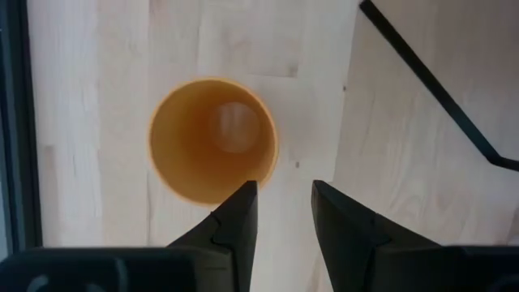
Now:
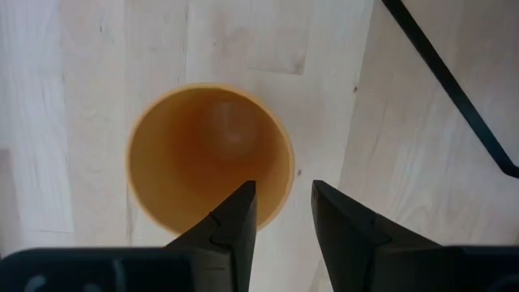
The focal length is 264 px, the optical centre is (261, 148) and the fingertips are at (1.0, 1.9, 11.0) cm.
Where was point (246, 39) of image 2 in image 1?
[248, 48]
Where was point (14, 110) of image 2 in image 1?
[59, 112]
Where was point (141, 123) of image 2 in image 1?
[158, 112]
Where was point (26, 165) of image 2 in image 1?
[65, 159]
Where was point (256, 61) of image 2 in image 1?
[257, 66]
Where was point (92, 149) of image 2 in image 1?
[119, 145]
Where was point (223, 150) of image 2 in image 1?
[229, 143]
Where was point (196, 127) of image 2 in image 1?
[206, 122]
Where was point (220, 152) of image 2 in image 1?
[227, 145]
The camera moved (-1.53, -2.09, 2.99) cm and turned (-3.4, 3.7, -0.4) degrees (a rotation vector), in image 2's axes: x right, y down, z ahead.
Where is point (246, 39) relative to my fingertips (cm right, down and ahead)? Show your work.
In image 1: (248, 48)
Lens distortion: small
Without the rotation = (248, 48) rotated by (3.4, -3.7, 0.4) degrees = (231, 29)
Shift in x = 231 - 246 = -15 px
Pixels from centre = 231 - 261 = -30 px
Depth = (focal length · move right - pixels from centre · move ahead) / shift = (264 · (-1.53) - (-30) · 2.99) / (-15) = (-403.92 - (-89.7)) / (-15) = -314.22 / (-15) = 20.9 cm
Right of the camera = (x - centre x) · depth / focal length = (246 - 261) · 20.9 / 264 = -1.2 cm
Down from the camera = (y - centre y) · depth / focal length = (39 - 148) · 20.9 / 264 = -8.6 cm
From the fingertips = (right, down, depth) - fingertips = (-1.2, -8.6, 20.9) - (1.0, 1.9, 11.0) = (-2.2, -10.5, 9.9) cm
Is that point where the fingertips would close? no
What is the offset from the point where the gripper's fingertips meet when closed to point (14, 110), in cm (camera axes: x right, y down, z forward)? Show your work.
In image 1: (59, 112)
Lens distortion: small
Without the rotation = (59, 112) rotated by (3.4, -3.7, 0.4) degrees = (28, 92)
Shift in y = 92 - 110 = -18 px
Pixels from centre = 92 - 148 = -56 px
Depth = (focal length · move down - pixels from centre · move ahead) / shift = (264 · (-2.09) - (-56) · 2.99) / (-18) = (-551.76 - (-167.44)) / (-18) = -384.32 / (-18) = 21.4 cm
Right of the camera ≈ -20.4 cm
Down from the camera ≈ -3.1 cm
From the fingertips = (right, down, depth) - fingertips = (-20.4, -3.1, 21.4) - (1.0, 1.9, 11.0) = (-21.4, -5.0, 10.4) cm
Is that point where the fingertips would close? no
